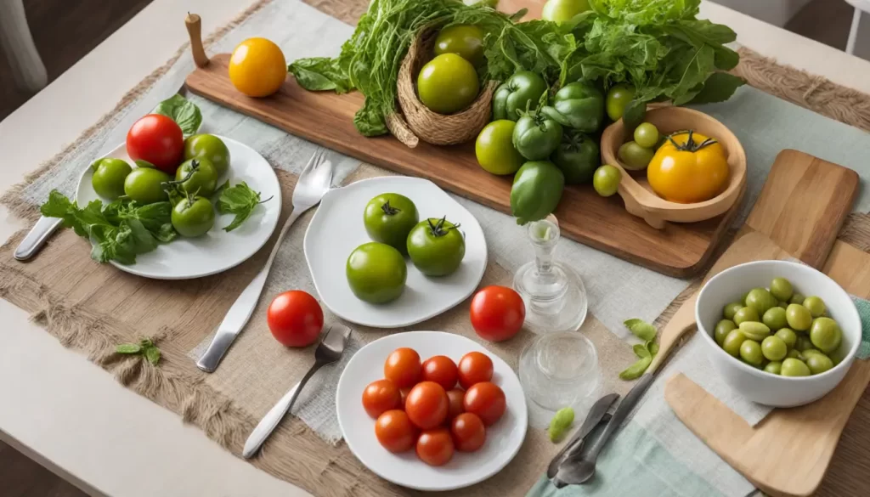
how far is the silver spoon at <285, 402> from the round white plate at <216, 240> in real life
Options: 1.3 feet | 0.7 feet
0.7 feet
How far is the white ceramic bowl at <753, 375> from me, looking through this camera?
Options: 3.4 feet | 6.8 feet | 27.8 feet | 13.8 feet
3.4 feet
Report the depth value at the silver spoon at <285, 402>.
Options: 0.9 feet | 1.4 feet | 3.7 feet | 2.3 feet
3.7 feet
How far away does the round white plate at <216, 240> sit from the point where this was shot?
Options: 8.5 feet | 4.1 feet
4.1 feet
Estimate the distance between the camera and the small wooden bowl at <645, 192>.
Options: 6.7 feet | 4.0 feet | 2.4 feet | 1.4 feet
4.0 feet
